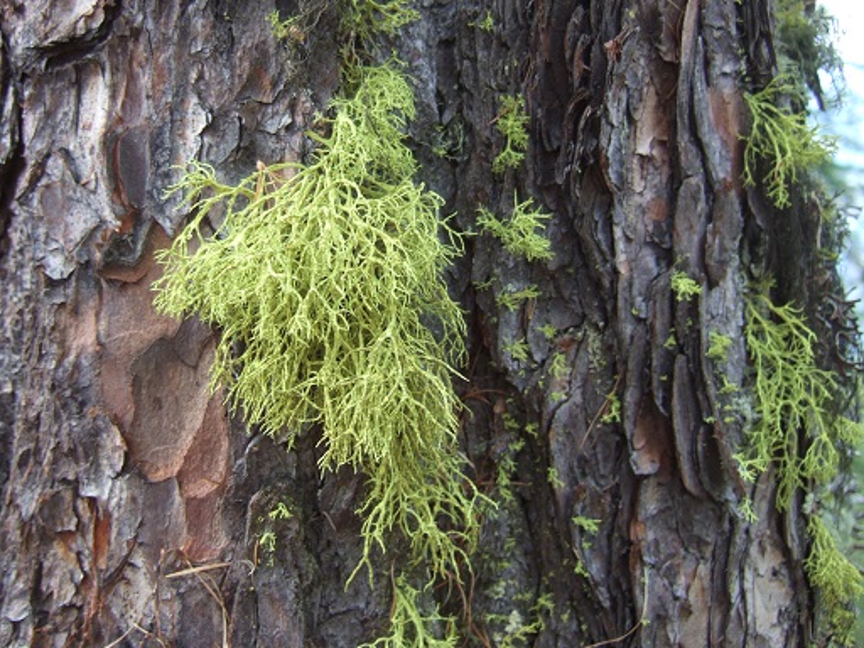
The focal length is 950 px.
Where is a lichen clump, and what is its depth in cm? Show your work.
Pixel: (343, 314)
Endpoints: (292, 167), (429, 572)
Size in the image = sqrt((429 - 292)^2 + (572 - 167)^2) = 428 px
True size: about 12.5 cm
Distance from the camera = focal length * true size / size in the image = 950 * 12.5 / 428 = 27.7 cm
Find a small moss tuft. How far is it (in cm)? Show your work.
Pixel: (512, 134)
Endpoints: (508, 167), (513, 97)
Size in the image = sqrt((513 - 508)^2 + (167 - 97)^2) = 70 px
True size: about 2.3 cm
Distance from the camera = focal length * true size / size in the image = 950 * 2.3 / 70 = 31.2 cm
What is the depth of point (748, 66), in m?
0.310
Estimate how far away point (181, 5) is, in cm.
28.3
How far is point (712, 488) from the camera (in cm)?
30.3
